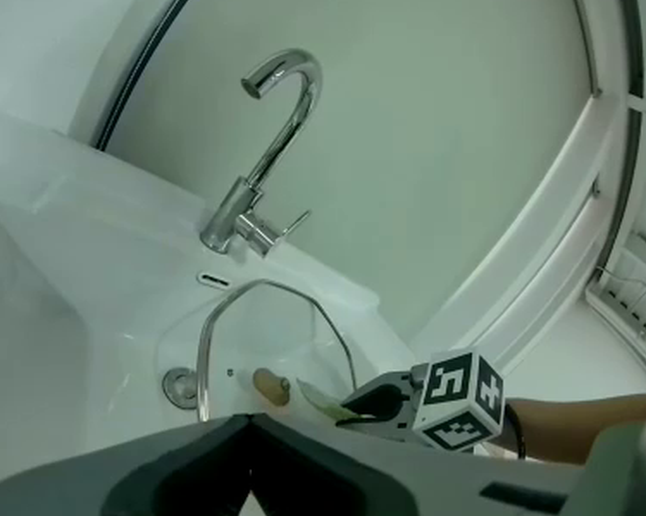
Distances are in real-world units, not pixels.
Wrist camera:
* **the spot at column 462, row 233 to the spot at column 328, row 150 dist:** 767 mm
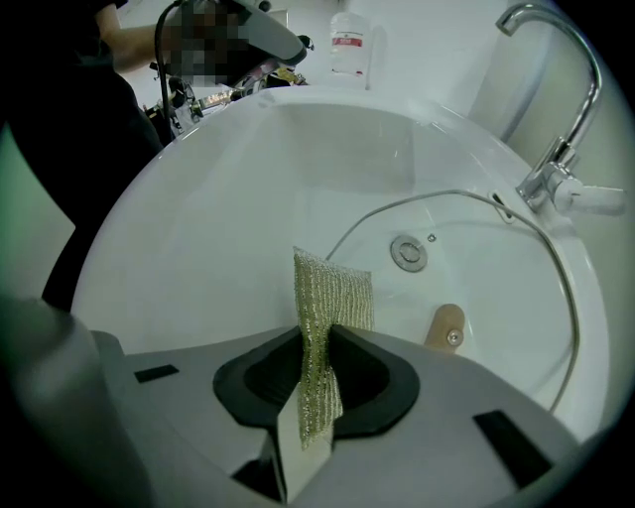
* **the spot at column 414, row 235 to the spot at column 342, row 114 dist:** 298 mm
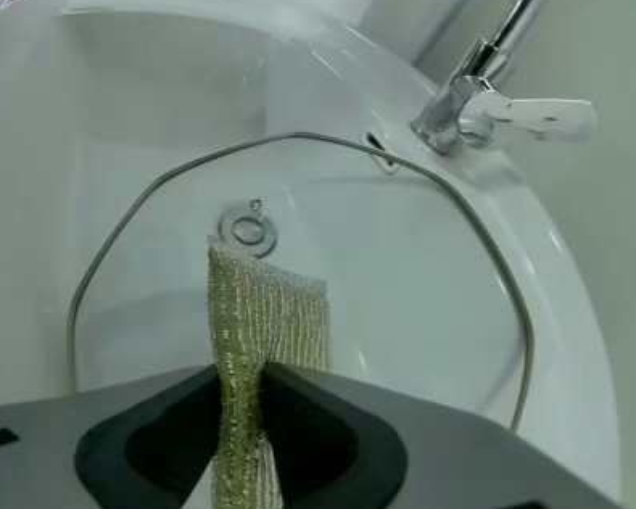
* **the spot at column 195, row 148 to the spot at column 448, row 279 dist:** 305 mm
